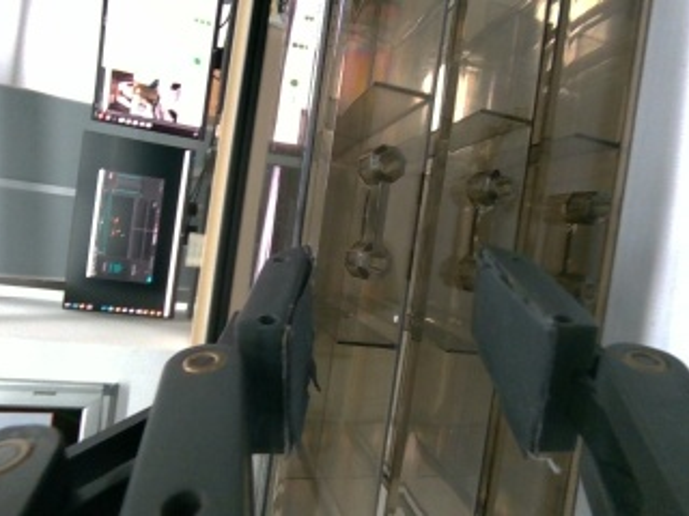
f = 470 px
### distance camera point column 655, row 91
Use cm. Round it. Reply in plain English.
Approximately 15 centimetres.

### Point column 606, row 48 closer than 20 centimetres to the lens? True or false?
true

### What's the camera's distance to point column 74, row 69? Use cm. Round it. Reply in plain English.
Looks like 295 centimetres.

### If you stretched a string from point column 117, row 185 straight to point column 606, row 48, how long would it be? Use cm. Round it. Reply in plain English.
Approximately 165 centimetres.

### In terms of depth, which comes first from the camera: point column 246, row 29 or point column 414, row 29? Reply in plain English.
Point column 414, row 29 is nearer the lens.

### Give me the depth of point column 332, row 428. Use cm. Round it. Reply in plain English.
It's about 11 centimetres away.

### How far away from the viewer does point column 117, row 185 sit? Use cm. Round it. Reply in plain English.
156 centimetres.

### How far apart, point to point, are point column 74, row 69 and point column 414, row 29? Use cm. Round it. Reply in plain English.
Roughly 352 centimetres.

